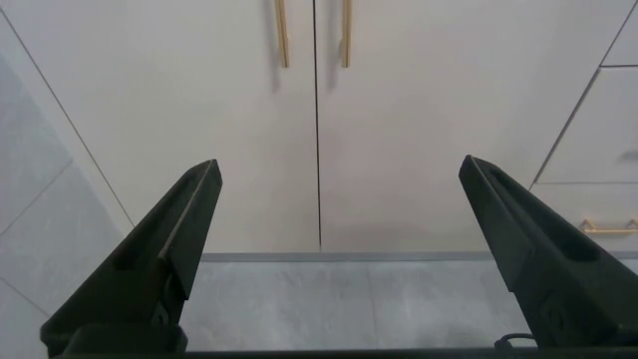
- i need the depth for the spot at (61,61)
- 16.7 inches or so.
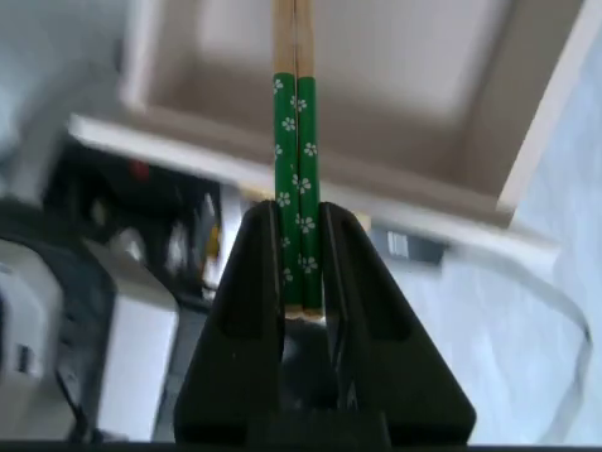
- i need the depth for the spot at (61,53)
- 30.5 inches or so.
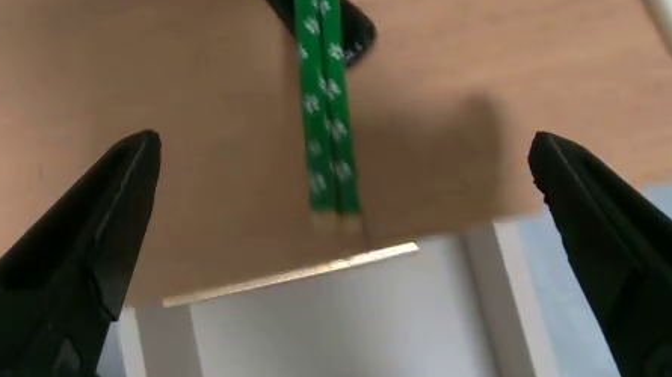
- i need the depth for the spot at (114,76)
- 6.6 inches or so.
